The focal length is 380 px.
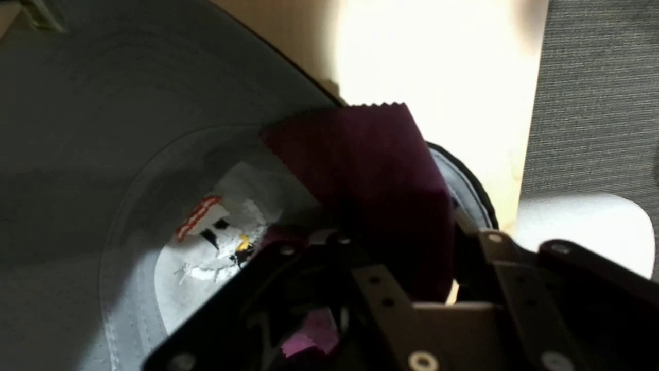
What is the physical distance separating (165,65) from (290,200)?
3.23 inches

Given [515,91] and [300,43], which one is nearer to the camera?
[300,43]

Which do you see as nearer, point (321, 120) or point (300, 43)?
point (321, 120)

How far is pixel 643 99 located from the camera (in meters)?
1.15

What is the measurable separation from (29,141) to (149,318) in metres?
0.10

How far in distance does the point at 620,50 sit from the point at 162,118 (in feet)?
4.35

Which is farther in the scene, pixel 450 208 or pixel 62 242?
pixel 62 242

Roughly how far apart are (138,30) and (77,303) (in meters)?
0.14

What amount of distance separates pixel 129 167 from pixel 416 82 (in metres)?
0.14

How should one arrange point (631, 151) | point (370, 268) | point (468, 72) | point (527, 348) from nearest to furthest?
point (527, 348), point (370, 268), point (468, 72), point (631, 151)

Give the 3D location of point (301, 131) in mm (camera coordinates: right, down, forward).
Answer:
(-12, -24, 160)

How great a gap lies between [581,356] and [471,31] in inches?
6.63

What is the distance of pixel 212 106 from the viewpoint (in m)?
0.17

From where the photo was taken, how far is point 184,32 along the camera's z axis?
156mm

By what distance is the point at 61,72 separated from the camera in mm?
153

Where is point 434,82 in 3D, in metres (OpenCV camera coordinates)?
(0.054, -0.055, 0.200)

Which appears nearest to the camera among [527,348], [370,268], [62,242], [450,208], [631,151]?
[527,348]

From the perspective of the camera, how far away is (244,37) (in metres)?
0.16

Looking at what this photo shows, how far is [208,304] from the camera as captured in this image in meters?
0.10

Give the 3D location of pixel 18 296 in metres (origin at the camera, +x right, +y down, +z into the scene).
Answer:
(-0.150, 0.052, 0.181)

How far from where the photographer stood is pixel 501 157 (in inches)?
8.82

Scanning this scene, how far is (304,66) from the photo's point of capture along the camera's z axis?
0.602 ft

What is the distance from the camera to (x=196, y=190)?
0.18 metres
